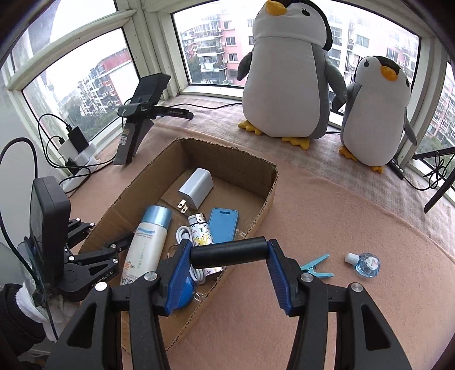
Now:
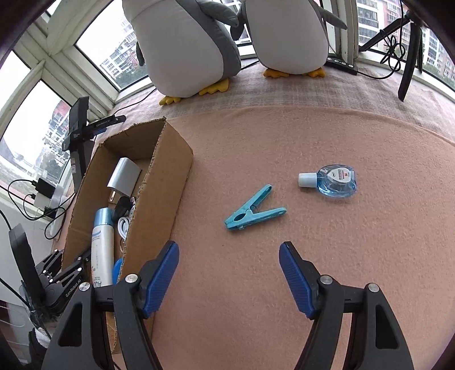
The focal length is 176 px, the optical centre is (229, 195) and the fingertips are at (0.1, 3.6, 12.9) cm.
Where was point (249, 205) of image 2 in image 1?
[312, 265]
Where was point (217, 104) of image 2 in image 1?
[297, 160]
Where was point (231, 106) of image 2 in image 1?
[309, 168]
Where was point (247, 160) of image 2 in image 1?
[315, 226]
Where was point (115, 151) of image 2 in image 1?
[189, 153]
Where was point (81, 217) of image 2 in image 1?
[128, 203]
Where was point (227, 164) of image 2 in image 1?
[299, 223]
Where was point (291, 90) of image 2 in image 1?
[356, 177]
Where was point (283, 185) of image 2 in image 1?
[334, 257]
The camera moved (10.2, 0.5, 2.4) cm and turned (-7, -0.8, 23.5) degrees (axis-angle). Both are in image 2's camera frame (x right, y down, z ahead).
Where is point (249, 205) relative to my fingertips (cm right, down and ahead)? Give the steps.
Match in image 1: (312, 265)
Lens distortion: too large to triangulate
Estimated depth ≈ 16.4 cm
Right of the camera = (x - centre x) * depth / focal length = (249 - 229) * 16.4 / 176 = 1.9 cm
Down from the camera = (y - centre y) * depth / focal length = (205 - 195) * 16.4 / 176 = 0.9 cm
From the fingertips = (right, down, depth) - fingertips = (1.9, 0.9, 16.4) - (0.1, 3.6, 12.9) = (1.8, -2.7, 3.5) cm
Would the fingertips close on that exact spot? no
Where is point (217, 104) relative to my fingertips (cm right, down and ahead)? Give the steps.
Match in image 1: (297, 160)
Lens distortion: too large to triangulate
Estimated depth ≈ 25.4 cm
Right of the camera ≈ -1.8 cm
Down from the camera ≈ -14.5 cm
From the fingertips = (right, down, depth) - fingertips = (-1.8, -14.5, 25.4) - (0.1, 3.6, 12.9) = (-1.9, -18.1, 12.5) cm
Would the fingertips close on that exact spot? no
